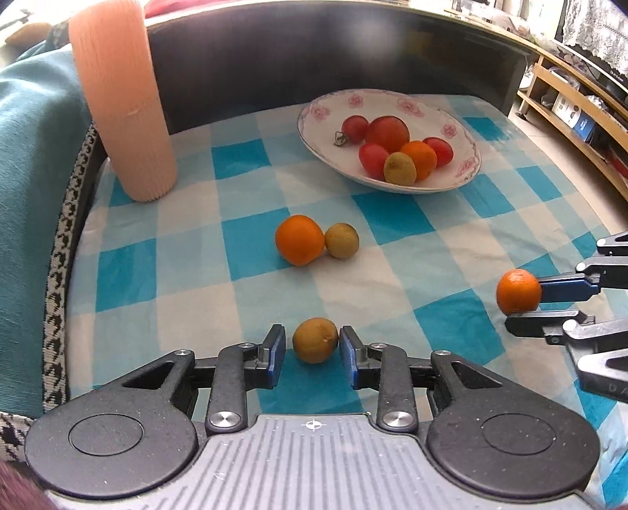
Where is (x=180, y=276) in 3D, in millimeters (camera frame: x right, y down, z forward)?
(-92, 8, 191)

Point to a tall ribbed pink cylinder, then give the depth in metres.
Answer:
(121, 98), 0.146 metres

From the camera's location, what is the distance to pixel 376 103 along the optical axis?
0.29m

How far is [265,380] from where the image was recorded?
0.10m

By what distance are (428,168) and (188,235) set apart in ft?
0.66

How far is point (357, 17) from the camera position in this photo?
226mm

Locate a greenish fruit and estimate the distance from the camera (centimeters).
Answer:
[341, 240], 18.9 centimeters

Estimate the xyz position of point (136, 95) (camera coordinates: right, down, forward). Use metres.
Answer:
(-0.124, -0.120, 0.154)

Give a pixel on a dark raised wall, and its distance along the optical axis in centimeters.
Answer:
(314,51), 25.7 centimeters

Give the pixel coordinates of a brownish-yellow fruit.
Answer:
(315,339)

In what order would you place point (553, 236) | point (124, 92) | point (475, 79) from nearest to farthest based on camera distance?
point (124, 92) < point (553, 236) < point (475, 79)

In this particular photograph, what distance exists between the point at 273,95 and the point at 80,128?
0.22 meters

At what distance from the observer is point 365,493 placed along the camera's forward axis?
0.131ft

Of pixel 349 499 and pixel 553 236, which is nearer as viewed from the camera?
pixel 349 499

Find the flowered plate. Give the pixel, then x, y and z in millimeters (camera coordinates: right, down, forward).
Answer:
(392, 98), at (92, -194, 292)

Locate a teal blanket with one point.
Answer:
(31, 157)

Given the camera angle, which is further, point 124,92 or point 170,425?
point 124,92

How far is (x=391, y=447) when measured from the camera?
52 millimetres

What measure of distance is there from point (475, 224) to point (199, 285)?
0.23 metres

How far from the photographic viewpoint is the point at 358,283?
0.634 ft

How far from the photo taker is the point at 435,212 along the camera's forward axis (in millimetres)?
232

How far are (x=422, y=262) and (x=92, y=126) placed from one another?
36.0 centimetres

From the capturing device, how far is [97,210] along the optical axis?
0.722 feet
